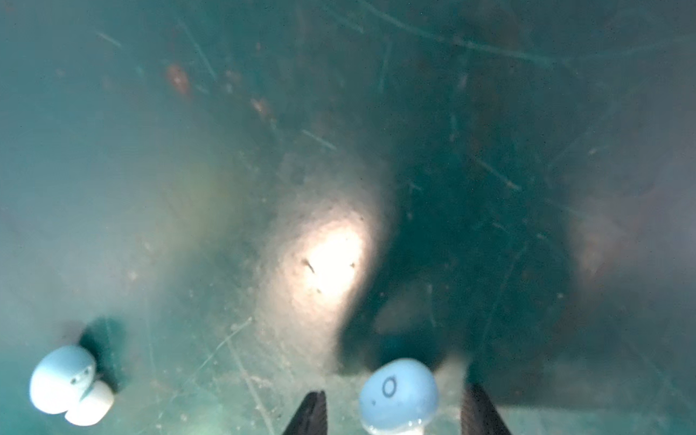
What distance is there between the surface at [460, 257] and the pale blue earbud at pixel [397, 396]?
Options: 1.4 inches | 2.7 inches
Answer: 1.4 inches
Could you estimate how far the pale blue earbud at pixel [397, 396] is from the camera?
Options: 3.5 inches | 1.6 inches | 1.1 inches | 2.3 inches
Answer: 3.5 inches
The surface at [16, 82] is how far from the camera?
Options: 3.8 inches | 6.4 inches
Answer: 3.8 inches
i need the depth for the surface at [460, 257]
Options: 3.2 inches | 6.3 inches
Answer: 3.2 inches
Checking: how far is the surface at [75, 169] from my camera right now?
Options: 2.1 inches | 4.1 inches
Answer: 4.1 inches
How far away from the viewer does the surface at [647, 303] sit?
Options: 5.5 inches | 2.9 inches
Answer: 2.9 inches
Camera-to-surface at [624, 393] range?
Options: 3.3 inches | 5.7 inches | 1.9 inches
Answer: 3.3 inches
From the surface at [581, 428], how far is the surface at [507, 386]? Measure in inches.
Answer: 0.9 inches
